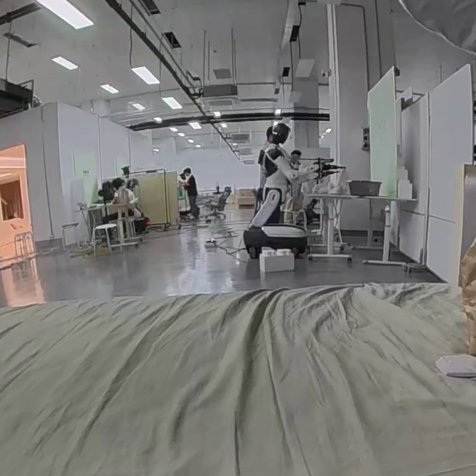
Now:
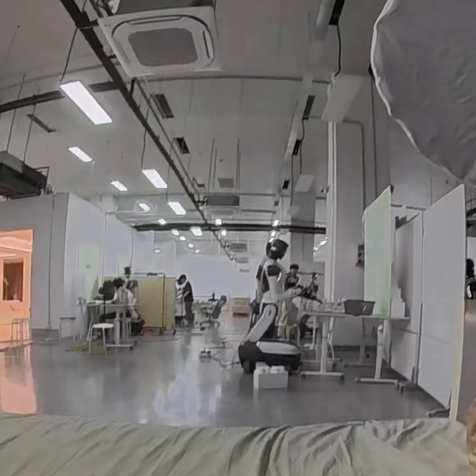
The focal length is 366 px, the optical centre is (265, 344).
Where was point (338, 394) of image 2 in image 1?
[345, 275]
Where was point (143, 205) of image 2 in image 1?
[136, 104]
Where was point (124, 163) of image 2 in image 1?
[112, 65]
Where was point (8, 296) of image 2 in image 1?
[8, 216]
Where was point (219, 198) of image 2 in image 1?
[216, 89]
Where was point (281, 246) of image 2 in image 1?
[282, 130]
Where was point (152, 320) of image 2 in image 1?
[157, 217]
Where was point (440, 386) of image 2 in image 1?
[448, 267]
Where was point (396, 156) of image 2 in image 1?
[401, 42]
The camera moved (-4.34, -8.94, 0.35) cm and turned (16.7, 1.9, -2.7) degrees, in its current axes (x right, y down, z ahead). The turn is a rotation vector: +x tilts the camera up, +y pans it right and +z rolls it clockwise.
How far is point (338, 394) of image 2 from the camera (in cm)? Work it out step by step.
Same point in image 1: (345, 275)
Lens distortion: small
With the camera's turn undone = (345, 275) rotated by (-16.7, -1.9, 2.7) degrees = (332, 386)
Disparity in y = 386 - 394 = -8 px, too small to triangulate
Depth ≈ 342.4 cm
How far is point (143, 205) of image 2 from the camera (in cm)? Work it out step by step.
Same point in image 1: (136, 104)
Lens distortion: too large to triangulate
Depth ≈ 723.9 cm
